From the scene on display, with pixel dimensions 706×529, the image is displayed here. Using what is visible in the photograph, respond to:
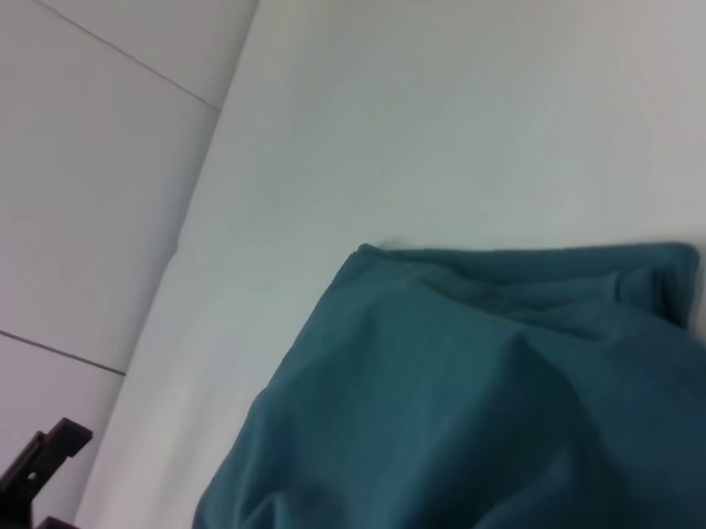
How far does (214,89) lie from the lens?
951mm

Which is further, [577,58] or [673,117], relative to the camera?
[577,58]

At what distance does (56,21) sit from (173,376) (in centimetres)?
47.7

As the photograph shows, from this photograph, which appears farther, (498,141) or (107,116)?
(107,116)

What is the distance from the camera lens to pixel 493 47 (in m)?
0.438

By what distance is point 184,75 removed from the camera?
3.033 ft

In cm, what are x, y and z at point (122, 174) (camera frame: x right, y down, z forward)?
(-29.8, -11.8, 85.0)

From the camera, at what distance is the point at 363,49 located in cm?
61.5

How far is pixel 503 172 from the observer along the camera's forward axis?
0.373 meters

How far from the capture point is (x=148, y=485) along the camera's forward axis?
1.960 ft

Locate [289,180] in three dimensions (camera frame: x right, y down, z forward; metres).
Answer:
(-0.065, -0.082, 0.626)

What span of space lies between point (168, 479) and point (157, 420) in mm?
91

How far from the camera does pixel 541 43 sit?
398 mm

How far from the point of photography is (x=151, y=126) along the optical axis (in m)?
0.884

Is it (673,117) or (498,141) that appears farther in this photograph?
(498,141)

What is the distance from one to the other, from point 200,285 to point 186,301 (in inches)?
1.08

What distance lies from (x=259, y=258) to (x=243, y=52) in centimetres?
47.7
